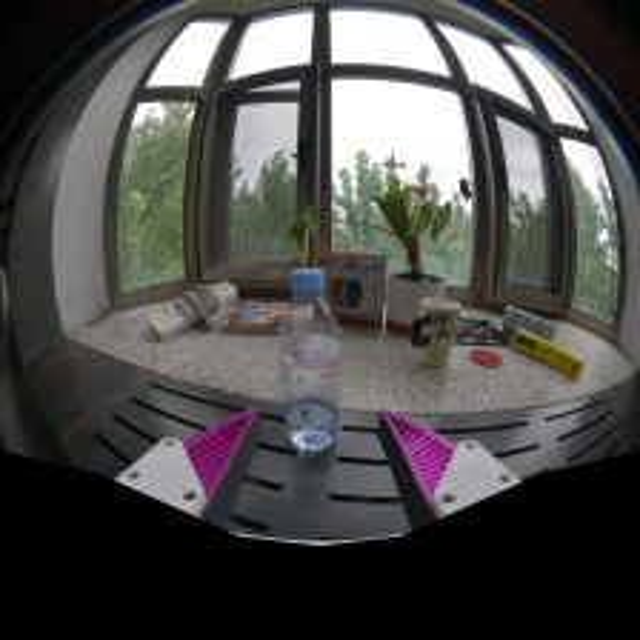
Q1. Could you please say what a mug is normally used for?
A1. Holding drinks

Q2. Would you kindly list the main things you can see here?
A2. Bottle, mug, potted plant, boxes, red disc, windows, gripper fingers

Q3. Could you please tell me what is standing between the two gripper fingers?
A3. A clear plastic bottle

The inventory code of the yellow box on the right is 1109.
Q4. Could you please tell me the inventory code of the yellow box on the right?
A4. The inventory code of the yellow box is 1109.

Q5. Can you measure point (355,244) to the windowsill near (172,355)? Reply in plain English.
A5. Best guess: 0.80 meters.

